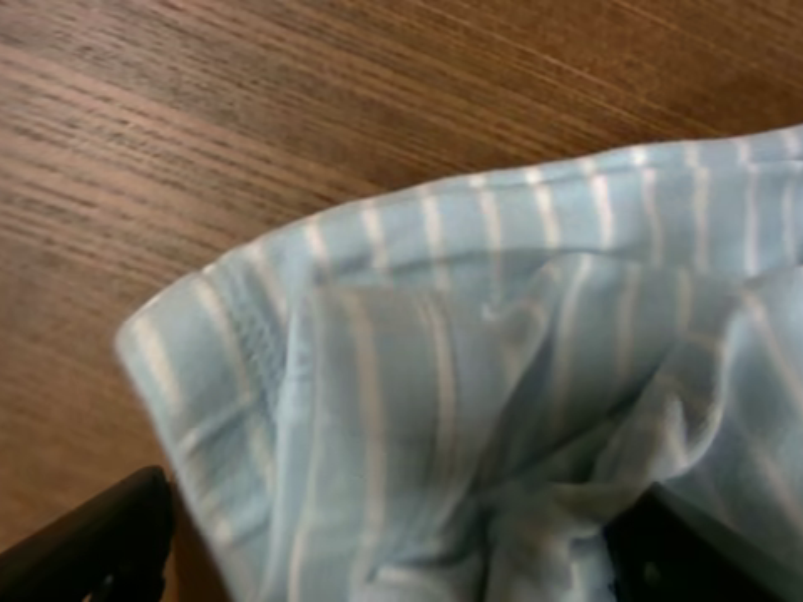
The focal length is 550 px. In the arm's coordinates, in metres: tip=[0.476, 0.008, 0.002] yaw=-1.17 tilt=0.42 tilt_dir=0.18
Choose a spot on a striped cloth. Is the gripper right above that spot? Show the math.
Striped cloth: at (511, 343)
Where the gripper would land: (389, 494)
Gap right in the image ≈ 0.022 m
Gap up in the image ≈ 0.026 m
Image right, in the arm's axes = (cos(yaw), sin(yaw)) = (cos(-1.17), sin(-1.17)) = (0.390, -0.921)
Image up, in the arm's axes = (-sin(yaw), cos(yaw)) = (0.921, 0.390)
Move = gap right × image right + gap up × image up = 0.022 × (0.390, -0.921) + 0.026 × (0.921, 0.390) = (0.033, -0.010) m
Goal = tip + move = (0.476, 0.008) + (0.033, -0.010) = (0.509, -0.002) m
Distance to move = √(0.033² + (-0.010)²) = 0.034 m
Lined up (within 0.02 m)? 0.034 ≥ 0.02, so no
